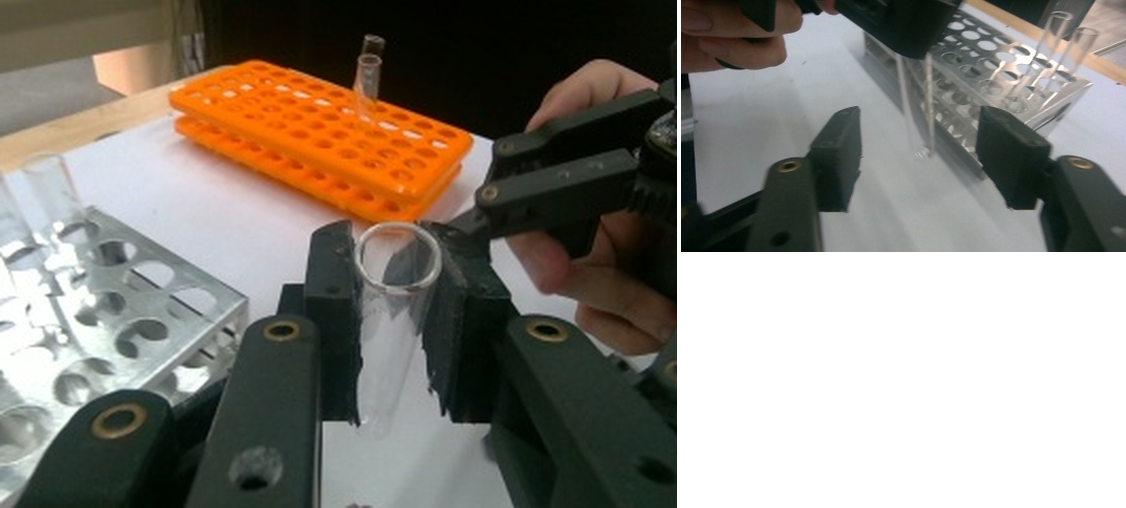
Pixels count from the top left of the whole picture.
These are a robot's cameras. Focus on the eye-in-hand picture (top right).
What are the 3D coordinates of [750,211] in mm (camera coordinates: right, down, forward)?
(-41, 23, 61)

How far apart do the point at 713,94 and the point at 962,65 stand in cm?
27.6

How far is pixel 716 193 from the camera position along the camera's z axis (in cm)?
18.5

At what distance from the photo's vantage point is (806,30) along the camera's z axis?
0.37 m

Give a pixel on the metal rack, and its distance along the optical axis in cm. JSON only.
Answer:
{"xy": [1006, 73], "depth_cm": 19.4}

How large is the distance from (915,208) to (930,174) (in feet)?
0.11

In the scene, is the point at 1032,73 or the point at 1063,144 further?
the point at 1063,144

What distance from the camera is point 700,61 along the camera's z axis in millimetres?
147

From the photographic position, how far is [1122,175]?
219 millimetres

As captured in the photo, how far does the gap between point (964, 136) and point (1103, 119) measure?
0.631 ft

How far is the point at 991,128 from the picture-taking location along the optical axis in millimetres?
91

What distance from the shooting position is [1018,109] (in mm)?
165

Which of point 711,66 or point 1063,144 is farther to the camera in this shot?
point 1063,144

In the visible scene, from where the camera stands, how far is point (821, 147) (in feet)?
0.24

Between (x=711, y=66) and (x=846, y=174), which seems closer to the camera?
(x=846, y=174)

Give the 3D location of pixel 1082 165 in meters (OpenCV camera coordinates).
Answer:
(0.054, 0.012, 0.069)

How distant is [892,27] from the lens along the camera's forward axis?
8.1cm

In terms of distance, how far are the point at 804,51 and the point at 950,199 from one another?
0.938 feet
